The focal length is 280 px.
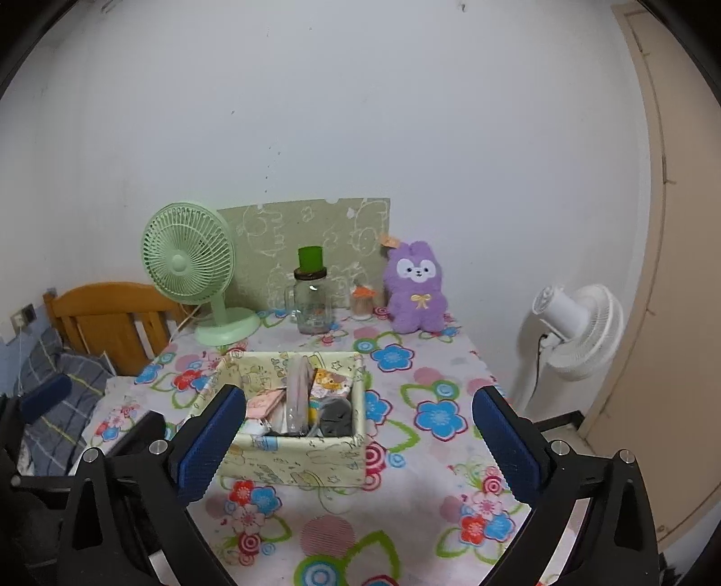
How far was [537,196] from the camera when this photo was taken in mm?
614

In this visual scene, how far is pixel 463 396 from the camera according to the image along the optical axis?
0.409 metres

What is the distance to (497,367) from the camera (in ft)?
2.769

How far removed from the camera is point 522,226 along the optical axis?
652mm

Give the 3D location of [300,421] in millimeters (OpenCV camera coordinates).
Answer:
(-67, 129, 296)

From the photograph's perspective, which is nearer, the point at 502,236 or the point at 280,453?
the point at 280,453

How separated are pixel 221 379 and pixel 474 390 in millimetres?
388

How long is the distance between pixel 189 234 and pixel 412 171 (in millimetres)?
508

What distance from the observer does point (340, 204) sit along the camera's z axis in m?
0.628

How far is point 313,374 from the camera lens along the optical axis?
0.355 meters

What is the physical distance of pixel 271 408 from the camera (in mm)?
319

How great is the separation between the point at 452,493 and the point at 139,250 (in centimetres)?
94.3

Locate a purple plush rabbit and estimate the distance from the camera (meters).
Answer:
(417, 288), 0.588 meters

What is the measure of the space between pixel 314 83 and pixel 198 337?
66.6 centimetres

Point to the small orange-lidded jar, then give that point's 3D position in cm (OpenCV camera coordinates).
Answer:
(362, 304), at (1.0, -0.9, 64.4)

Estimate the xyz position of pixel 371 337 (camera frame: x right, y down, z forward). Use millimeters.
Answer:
(29, 60, 586)

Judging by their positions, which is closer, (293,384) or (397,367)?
(293,384)

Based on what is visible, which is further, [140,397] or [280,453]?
[140,397]

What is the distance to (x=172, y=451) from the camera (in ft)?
0.201
